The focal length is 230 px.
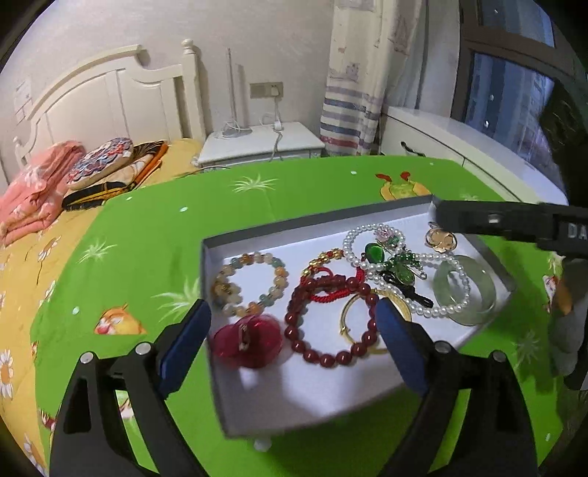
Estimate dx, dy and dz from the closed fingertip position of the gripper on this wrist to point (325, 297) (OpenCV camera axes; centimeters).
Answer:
(2.7, 1.2, 5.5)

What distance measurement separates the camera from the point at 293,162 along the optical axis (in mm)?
390

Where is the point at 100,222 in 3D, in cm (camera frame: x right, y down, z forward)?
(-32.3, -3.1, 27.8)

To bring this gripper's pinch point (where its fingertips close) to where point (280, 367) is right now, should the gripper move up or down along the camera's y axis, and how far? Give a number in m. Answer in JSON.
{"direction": "down", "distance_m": 0.056}

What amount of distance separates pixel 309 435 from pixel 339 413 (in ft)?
0.085

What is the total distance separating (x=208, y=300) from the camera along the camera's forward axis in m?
0.168

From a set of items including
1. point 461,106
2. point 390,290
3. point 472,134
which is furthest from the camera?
point 461,106

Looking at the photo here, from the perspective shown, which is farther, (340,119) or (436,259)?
(340,119)

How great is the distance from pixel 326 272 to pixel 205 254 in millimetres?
113

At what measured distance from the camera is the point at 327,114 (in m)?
0.900

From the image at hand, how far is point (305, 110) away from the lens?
1130mm

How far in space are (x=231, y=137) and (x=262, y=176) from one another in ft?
2.566

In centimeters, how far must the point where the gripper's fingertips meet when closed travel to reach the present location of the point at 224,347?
5.9

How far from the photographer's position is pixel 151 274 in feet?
0.683

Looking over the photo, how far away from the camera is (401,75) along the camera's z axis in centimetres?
59.2

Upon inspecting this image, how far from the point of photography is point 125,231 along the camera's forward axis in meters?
0.260

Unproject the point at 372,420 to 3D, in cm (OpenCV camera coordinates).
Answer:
(5.5, 12.4, 11.3)

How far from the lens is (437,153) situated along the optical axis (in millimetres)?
524

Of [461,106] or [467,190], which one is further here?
[461,106]

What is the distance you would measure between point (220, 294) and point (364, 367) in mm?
129

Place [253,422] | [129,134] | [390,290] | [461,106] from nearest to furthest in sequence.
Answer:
[253,422] < [390,290] < [461,106] < [129,134]

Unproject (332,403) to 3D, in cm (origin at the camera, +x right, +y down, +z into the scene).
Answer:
(2.7, 11.1, 12.5)

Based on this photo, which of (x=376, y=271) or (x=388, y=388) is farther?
(x=376, y=271)

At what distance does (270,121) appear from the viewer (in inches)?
44.55

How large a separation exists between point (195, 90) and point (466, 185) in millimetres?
1180

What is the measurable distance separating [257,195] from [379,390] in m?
0.275

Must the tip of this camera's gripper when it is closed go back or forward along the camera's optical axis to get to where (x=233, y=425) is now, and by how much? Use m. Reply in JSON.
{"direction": "back", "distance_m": 0.018}
